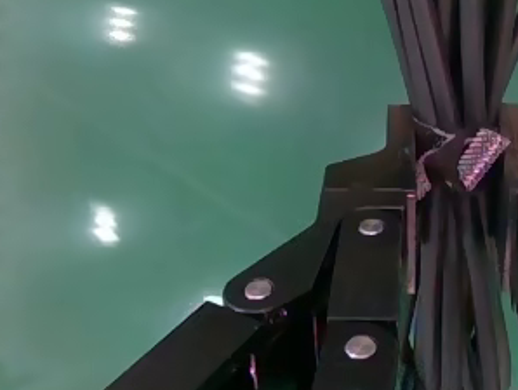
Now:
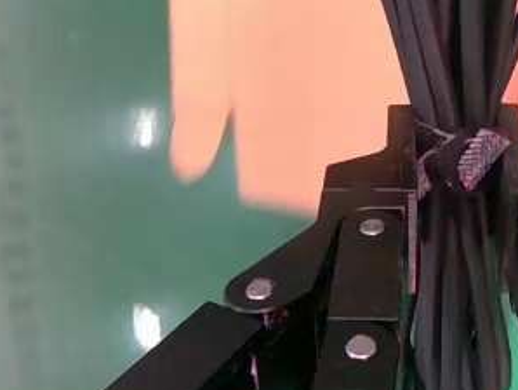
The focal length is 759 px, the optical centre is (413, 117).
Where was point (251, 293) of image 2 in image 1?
on the gripper
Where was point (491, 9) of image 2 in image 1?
on the gripper
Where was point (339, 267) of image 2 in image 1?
on the gripper
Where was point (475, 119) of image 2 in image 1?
on the gripper
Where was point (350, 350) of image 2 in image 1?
on the gripper
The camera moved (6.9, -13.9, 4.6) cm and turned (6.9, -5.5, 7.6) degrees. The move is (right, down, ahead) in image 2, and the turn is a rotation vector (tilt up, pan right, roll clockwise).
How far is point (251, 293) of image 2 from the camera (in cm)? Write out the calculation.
Match in image 1: it moves with the camera, so can't triangulate
Depth by eye ≈ 10.7 cm
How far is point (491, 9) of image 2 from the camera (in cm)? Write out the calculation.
Match in image 1: it moves with the camera, so can't triangulate
Depth by eye ≈ 15.0 cm
